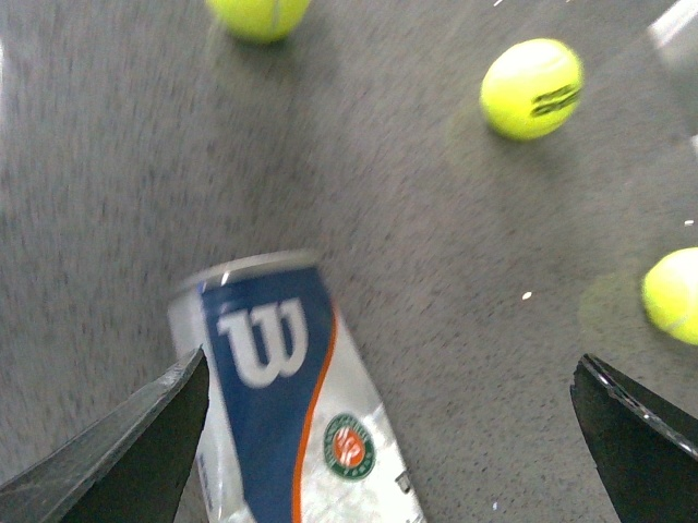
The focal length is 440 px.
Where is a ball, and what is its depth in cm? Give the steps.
Position in the image: (531, 84)
Opposite edges: (500, 56), (564, 120)
Span in the image = √((564 − 500)² + (120 − 56)²) = 91 px
True span ≈ 6.5 cm
Distance = focal length × true span / span in the image = 440 × 6.5 / 91 = 31.4 cm
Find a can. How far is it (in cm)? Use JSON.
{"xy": [299, 446], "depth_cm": 17.8}
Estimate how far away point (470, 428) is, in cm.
26.7
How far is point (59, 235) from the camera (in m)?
0.230
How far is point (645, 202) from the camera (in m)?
0.374
